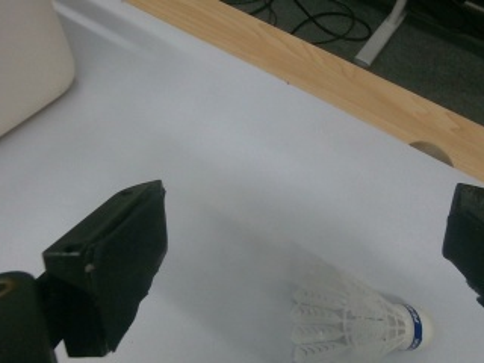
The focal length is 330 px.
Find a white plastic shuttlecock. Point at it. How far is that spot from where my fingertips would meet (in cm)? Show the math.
Where the fingertips would meet: pixel (297, 200), depth ≈ 11.2 cm
White plastic shuttlecock: pixel (380, 328), depth ≈ 17.7 cm
Ahead = object depth - fingertip depth = 17.7 - 11.2 = 6.5 cm
Right of the fingertips ≈ 5.0 cm
Down from the fingertips ≈ 7.3 cm
Total distance = √(ahead² + right² + down²) = √(6.5² + 5.0² + 7.3²) = 11.0 cm
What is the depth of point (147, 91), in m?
0.282
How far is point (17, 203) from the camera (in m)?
0.216
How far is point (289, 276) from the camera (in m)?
0.220
